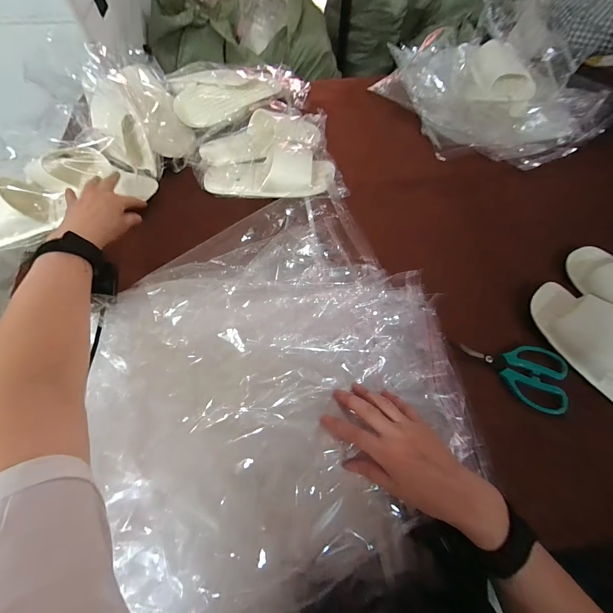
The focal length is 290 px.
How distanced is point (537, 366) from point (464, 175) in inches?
16.89

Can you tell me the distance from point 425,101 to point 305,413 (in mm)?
739

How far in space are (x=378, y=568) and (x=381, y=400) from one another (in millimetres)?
171

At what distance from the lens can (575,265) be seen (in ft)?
1.57

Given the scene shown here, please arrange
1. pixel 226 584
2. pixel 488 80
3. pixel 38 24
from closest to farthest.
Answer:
1. pixel 226 584
2. pixel 488 80
3. pixel 38 24

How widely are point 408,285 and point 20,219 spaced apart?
2.042 ft

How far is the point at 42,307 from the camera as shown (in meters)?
0.26

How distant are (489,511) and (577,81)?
0.88 metres

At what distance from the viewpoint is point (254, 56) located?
124.8 centimetres

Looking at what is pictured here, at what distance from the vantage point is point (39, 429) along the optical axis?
22.0cm

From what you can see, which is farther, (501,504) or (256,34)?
(256,34)

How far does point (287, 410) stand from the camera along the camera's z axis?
1.182 ft

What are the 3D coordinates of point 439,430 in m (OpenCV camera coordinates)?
(0.163, 0.152, 0.349)

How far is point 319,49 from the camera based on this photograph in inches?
51.89

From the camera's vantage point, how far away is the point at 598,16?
635 millimetres

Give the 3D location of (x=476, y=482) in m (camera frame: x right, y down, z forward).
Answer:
(0.167, 0.174, 0.283)

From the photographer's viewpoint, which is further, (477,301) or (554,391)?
(477,301)

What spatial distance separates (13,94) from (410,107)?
4.223 ft

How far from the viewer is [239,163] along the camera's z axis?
1.829 feet

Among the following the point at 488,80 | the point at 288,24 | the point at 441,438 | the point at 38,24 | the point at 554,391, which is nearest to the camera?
the point at 441,438

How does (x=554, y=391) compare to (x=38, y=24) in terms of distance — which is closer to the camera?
(x=554, y=391)

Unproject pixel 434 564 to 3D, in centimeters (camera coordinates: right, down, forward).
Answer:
(13.9, 27.9, 31.0)

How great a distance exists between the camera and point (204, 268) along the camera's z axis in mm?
402
